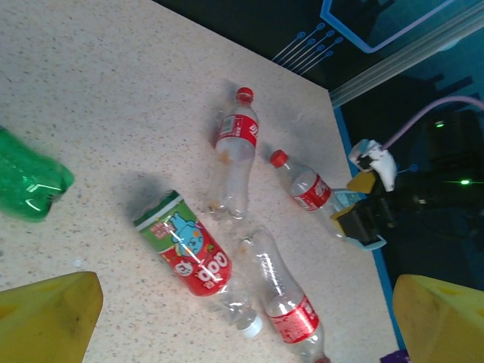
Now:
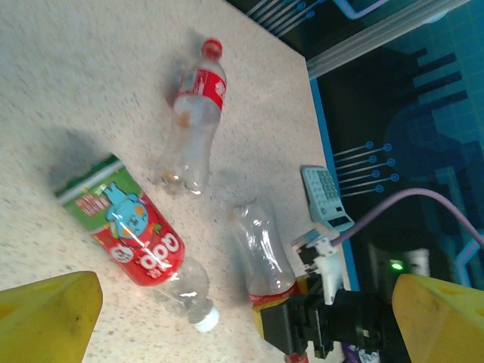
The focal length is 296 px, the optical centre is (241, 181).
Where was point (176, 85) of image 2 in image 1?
[217, 128]
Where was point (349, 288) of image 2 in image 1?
[386, 306]
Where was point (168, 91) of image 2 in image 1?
[210, 133]
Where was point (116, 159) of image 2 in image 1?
[177, 194]
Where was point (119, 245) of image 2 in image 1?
[181, 262]
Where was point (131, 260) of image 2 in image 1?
[191, 274]
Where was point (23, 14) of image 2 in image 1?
[107, 89]
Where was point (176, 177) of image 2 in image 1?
[222, 206]
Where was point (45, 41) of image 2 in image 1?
[121, 107]
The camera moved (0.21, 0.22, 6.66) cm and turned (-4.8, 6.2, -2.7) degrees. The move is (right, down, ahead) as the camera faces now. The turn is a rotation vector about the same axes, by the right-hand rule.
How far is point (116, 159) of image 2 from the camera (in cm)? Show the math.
In image 1: (177, 194)
Lens distortion: small
Without the rotation = (177, 194) rotated by (4.8, -6.2, 2.7) degrees = (143, 165)
Shift in x = 143 - 116 = 27 px
Pixels from centre = 143 - 241 = -98 px
Depth = (focal length × move right - pixels from centre × move ahead) / shift = (296 × 0.21 - (-98) × 6.66) / 27 = (62.16 - (-652.68)) / 27 = 714.84 / 27 = 26.5 cm
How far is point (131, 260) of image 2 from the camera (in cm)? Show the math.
In image 1: (191, 274)
Lens distortion: small
Without the rotation = (191, 274) rotated by (4.8, -6.2, 2.7) degrees = (155, 246)
Shift in x = 155 - 131 = 24 px
Pixels from centre = 155 - 241 = -86 px
Depth = (focal length × move right - pixels from centre × move ahead) / shift = (296 × 0.21 - (-86) × 6.66) / 24 = (62.16 - (-572.76)) / 24 = 634.92 / 24 = 26.5 cm
